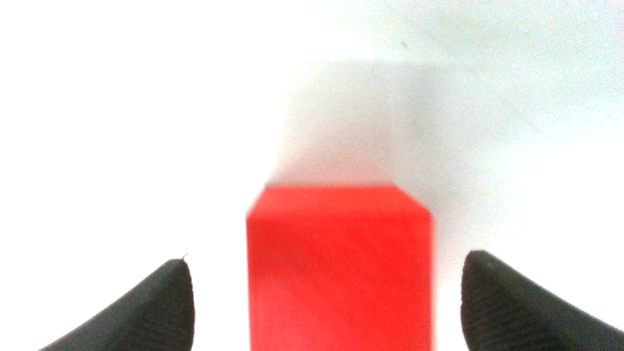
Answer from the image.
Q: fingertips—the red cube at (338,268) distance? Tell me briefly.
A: My estimate: 0.5 cm.
